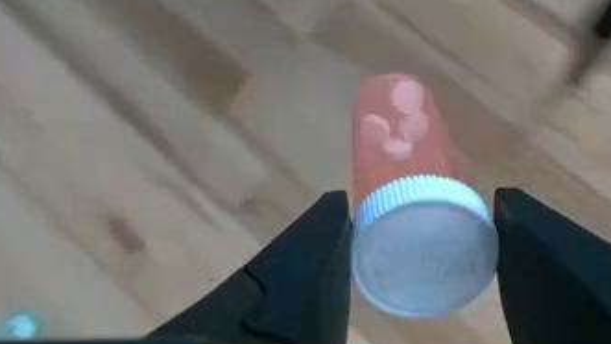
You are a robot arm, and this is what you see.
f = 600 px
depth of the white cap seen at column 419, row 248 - 0.100 m
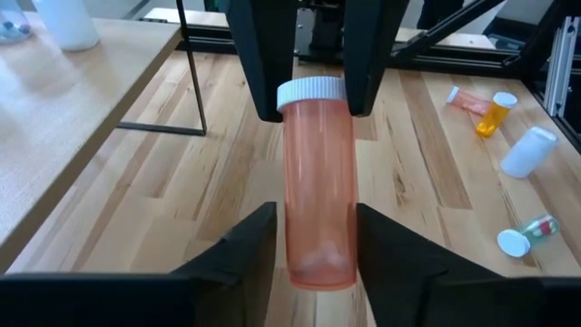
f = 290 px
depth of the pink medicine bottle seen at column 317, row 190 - 0.093 m
